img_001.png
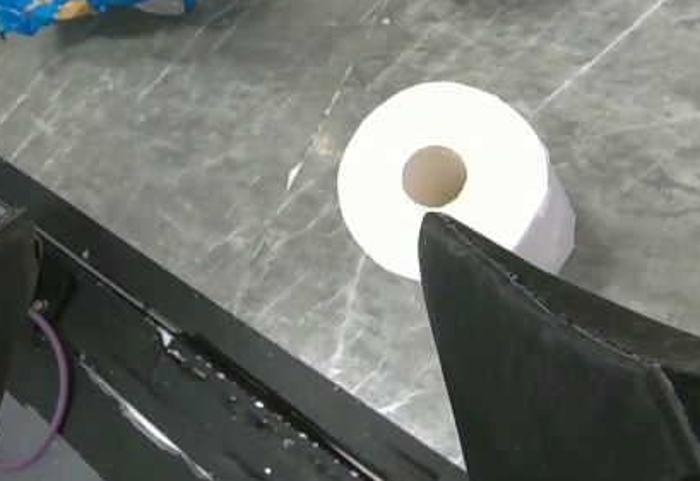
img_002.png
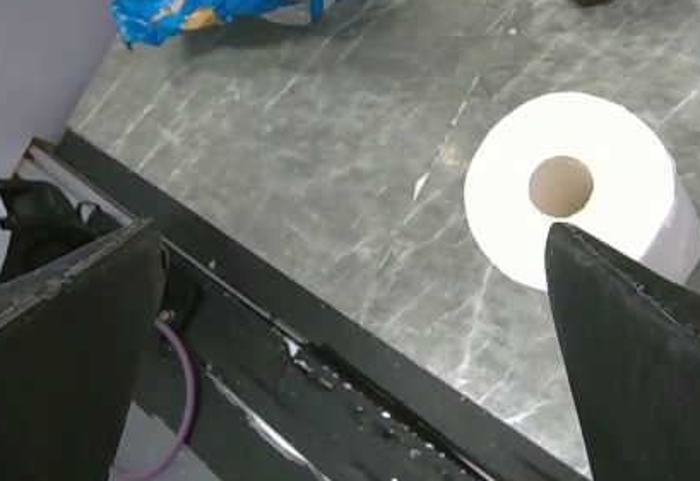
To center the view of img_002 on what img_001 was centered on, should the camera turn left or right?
right
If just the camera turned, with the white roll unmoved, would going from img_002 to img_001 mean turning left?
no
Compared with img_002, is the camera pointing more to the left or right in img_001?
right
